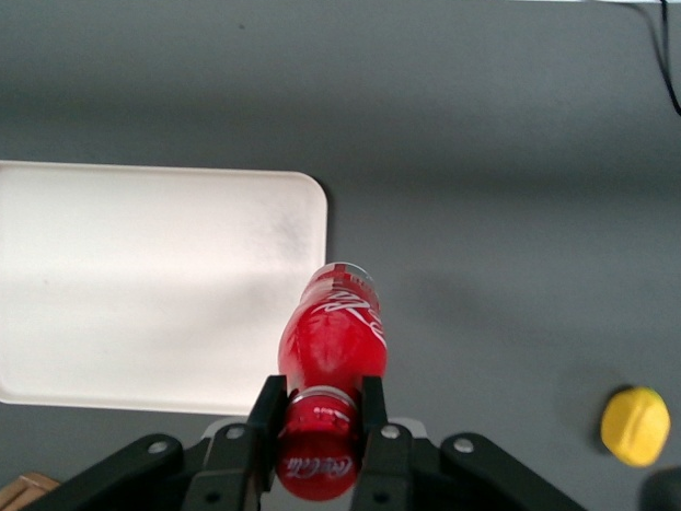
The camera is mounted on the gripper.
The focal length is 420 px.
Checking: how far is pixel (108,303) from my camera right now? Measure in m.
0.468 m.

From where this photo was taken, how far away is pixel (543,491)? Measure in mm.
84 mm.

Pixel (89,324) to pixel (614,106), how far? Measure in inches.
24.3 in.

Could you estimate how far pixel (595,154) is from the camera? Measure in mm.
443 mm.

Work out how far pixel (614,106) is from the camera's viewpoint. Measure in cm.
43.8 cm.

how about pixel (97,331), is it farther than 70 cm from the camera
No.

